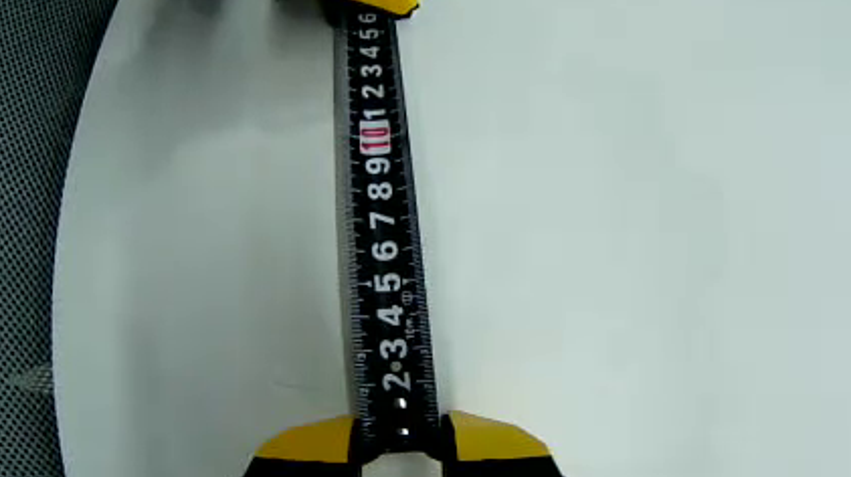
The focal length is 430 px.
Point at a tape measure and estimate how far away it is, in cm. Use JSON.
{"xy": [389, 336], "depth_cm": 12.2}
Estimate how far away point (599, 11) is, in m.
0.179
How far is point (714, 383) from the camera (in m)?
0.126
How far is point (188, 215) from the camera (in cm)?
15.4
